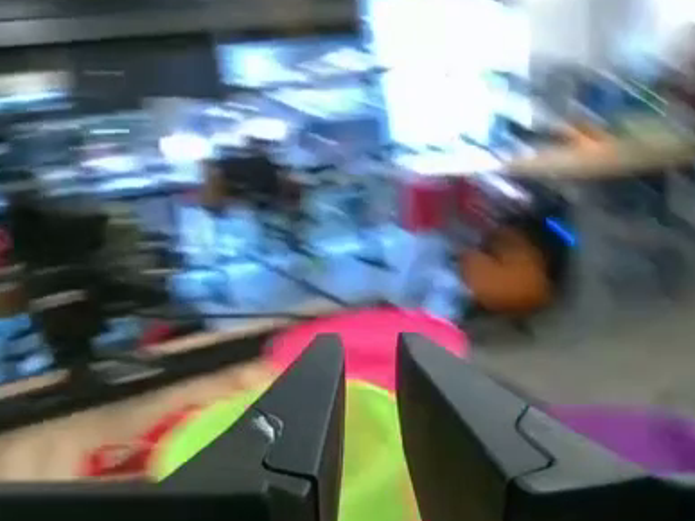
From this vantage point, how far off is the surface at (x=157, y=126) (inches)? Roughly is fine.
145
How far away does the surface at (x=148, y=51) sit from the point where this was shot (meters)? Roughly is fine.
3.62
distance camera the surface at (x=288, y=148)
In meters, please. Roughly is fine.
3.95
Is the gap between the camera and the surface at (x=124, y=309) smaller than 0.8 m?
Yes.
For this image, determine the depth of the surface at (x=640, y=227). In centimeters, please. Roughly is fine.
349
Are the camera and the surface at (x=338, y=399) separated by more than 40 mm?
Yes.
